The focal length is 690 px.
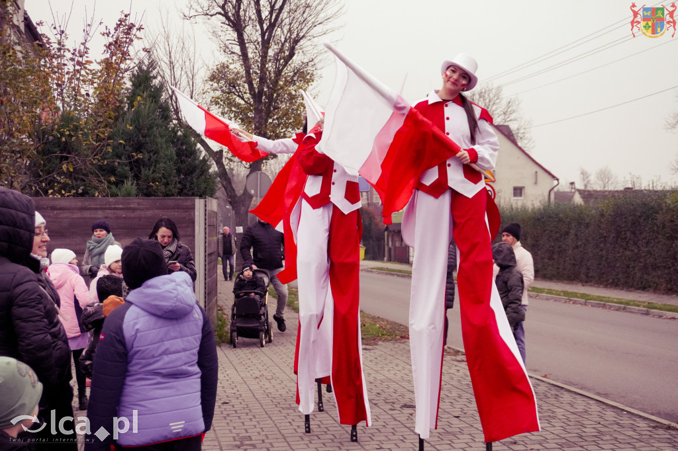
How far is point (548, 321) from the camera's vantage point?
1467 cm

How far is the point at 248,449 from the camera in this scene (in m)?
4.91

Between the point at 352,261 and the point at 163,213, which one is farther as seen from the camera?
the point at 163,213

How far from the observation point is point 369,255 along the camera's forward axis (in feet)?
173

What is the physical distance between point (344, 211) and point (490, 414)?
191cm

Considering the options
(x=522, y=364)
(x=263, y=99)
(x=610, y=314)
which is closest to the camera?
(x=522, y=364)

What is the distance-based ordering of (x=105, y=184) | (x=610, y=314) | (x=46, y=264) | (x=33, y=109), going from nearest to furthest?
(x=46, y=264), (x=33, y=109), (x=105, y=184), (x=610, y=314)

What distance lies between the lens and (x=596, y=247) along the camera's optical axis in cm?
2400

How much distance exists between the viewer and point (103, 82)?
11.0m

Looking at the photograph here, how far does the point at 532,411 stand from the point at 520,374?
23 cm

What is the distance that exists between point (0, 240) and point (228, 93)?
24.5 meters

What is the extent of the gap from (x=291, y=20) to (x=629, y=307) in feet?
56.3

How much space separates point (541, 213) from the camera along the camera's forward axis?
2817cm

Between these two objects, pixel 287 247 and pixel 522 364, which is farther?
pixel 287 247

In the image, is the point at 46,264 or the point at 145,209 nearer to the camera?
the point at 46,264

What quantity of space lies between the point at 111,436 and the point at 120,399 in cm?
17

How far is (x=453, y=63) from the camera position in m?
4.65

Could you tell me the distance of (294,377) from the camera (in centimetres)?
773

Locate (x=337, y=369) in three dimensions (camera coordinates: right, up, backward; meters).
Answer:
(-0.01, -1.08, -5.18)

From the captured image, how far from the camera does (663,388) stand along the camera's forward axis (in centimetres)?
811

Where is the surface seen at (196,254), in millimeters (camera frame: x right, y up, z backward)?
(-1985, -412, -9680)

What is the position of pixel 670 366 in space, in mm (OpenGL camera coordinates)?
(4565, -1947, -9539)

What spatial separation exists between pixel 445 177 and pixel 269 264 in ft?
24.2
